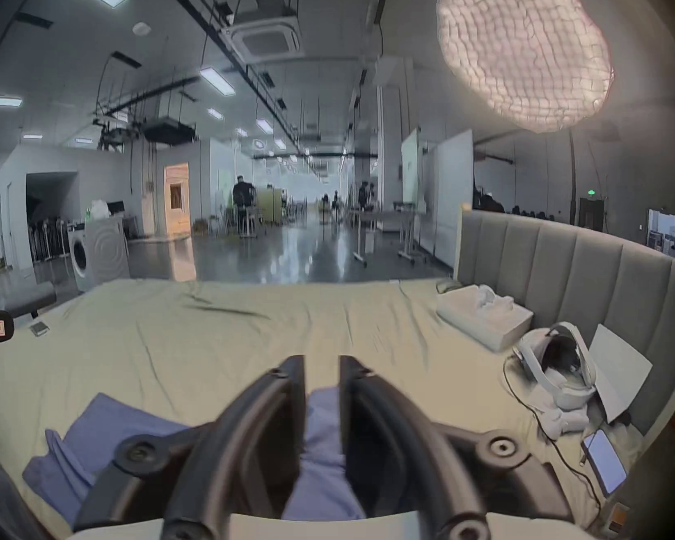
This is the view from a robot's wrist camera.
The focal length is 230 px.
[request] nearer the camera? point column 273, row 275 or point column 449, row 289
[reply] point column 449, row 289
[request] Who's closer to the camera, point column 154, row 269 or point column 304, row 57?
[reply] point column 154, row 269
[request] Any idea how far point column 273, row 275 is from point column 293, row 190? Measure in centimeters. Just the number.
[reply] 481
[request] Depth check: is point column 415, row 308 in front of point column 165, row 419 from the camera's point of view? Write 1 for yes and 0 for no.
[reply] 0
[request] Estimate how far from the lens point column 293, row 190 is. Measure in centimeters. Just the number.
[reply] 690
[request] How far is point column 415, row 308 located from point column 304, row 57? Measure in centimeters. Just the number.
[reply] 691
